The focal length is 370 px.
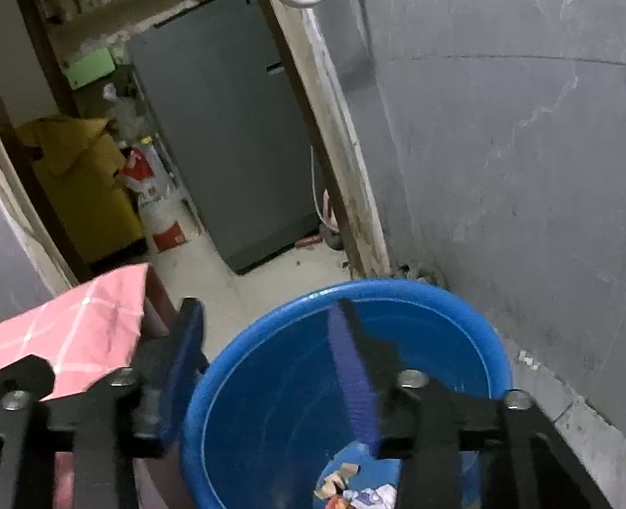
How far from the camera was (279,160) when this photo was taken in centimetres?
113.1

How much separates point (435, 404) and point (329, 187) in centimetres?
89.8

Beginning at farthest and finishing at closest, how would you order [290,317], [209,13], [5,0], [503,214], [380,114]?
[5,0], [209,13], [380,114], [503,214], [290,317]

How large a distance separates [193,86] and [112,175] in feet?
2.462

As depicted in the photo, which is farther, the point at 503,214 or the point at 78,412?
the point at 503,214

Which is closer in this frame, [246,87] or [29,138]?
[246,87]

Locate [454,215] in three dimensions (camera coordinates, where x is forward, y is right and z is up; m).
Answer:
(0.736, 0.300, 0.075)

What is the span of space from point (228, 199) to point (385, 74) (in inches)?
24.60

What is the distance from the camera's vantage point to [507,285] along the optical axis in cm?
66.0

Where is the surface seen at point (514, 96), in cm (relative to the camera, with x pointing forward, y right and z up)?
(43.3, 29.7, 21.0)

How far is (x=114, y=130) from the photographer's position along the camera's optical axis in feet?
4.750

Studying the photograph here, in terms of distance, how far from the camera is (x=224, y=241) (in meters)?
1.168

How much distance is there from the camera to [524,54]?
0.373 m

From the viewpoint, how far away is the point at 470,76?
0.491 meters

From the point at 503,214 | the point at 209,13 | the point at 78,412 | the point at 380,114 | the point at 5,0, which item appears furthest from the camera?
the point at 5,0

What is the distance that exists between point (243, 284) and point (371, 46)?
2.780ft

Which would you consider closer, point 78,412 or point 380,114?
point 78,412

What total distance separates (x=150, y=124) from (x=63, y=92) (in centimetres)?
55.8

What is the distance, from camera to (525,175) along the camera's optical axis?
1.621ft

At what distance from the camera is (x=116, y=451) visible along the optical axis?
0.055m

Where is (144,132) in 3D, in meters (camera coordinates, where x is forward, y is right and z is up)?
(1.491, -0.764, 0.550)

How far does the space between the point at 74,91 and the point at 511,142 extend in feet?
6.022

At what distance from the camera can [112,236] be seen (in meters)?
1.546
